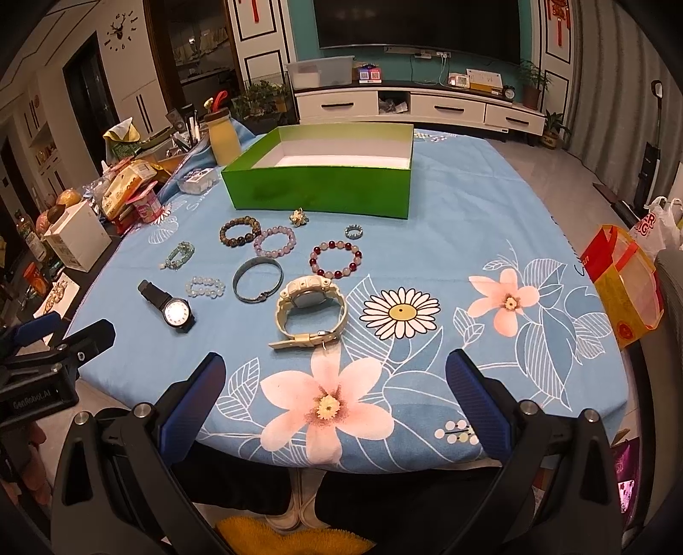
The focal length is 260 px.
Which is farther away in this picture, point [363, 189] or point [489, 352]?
point [363, 189]
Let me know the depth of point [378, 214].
0.339 m
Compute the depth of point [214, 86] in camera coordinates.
2.594 m
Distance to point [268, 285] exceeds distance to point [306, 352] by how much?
0.057 m
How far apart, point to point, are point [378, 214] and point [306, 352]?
0.205 m
